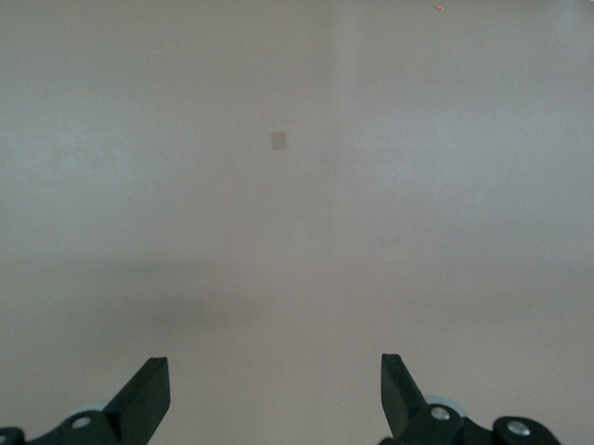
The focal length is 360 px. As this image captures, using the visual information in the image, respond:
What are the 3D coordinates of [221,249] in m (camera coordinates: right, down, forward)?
(-0.132, 0.039, 0.607)

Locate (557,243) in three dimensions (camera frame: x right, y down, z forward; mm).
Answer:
(448, 29, 620)

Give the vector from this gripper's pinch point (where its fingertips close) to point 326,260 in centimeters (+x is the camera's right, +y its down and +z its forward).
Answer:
(5.5, -0.4, 44.9)

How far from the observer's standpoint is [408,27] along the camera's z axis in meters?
0.581

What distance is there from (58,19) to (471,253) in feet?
2.551

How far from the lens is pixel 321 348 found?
2.055 feet

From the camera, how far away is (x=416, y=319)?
626 mm

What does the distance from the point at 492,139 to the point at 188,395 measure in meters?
0.683

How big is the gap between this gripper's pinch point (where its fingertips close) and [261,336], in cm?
47.9

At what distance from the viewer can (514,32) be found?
1.924 feet

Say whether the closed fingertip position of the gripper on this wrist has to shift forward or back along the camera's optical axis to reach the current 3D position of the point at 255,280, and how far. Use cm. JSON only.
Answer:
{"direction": "forward", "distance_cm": 44.9}

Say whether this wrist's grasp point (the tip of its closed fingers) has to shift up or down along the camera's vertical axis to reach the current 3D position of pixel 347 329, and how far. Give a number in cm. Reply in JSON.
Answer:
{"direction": "down", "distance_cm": 11.7}

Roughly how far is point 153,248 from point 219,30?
374 mm

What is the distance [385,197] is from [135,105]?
17.24 inches

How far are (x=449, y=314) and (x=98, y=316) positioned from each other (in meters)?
0.607

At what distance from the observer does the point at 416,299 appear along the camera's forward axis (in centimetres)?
62.3

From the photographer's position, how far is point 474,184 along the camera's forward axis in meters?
0.608

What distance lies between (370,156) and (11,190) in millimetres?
597

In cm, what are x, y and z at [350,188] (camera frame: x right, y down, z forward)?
(8.5, -6.3, 60.3)

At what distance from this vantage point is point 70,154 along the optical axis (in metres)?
0.587

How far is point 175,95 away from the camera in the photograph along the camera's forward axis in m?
0.583

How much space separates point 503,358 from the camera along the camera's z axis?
2.087 feet
